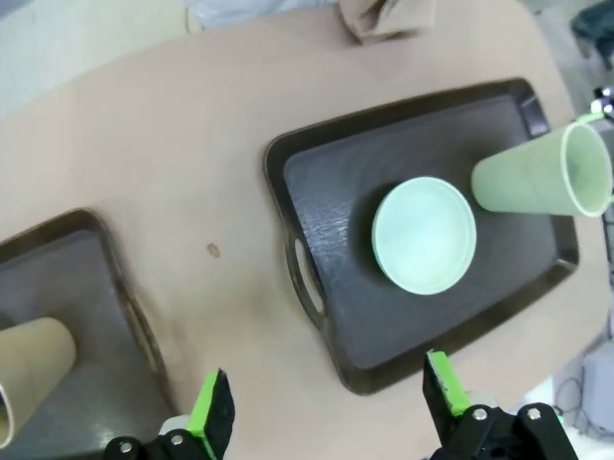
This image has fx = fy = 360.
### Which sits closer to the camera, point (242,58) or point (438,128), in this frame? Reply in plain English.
Point (242,58) is closest.

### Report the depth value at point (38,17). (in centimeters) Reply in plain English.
Close to 87.7 centimetres.

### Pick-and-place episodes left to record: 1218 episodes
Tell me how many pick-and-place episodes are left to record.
There are 1218 episodes left to record.

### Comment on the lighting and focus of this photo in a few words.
Bright lighting, slightly soft focus

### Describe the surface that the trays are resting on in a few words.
A beige tabletop with a curved edge

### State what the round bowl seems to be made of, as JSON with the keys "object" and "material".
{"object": "bowl", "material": "plastic"}

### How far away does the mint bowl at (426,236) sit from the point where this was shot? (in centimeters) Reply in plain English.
39.0 centimetres from the camera.

